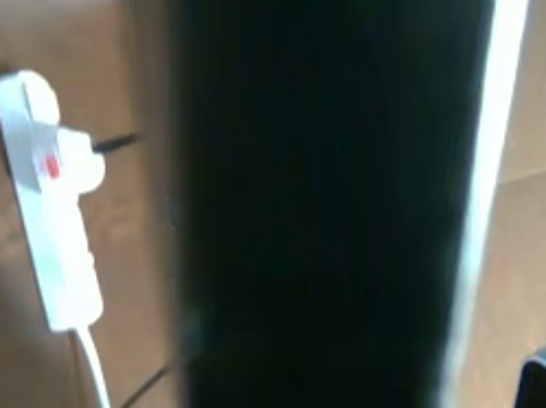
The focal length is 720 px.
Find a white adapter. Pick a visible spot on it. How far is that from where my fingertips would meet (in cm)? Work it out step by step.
Where the fingertips would meet: at (303, 386), depth ≈ 9.5 cm
White adapter: at (53, 163), depth ≈ 54.1 cm
Forward = object depth - fingertip depth = 54.1 - 9.5 = 44.6 cm
Right of the fingertips ≈ -19.5 cm
Down from the fingertips ≈ -1.1 cm
Straight-line distance = √(forward² + right² + down²) = √(44.6² + (-19.5)² + (-1.1)²) = 48.7 cm
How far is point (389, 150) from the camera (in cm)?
5.3
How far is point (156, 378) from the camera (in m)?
0.74
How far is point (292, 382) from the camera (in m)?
0.06
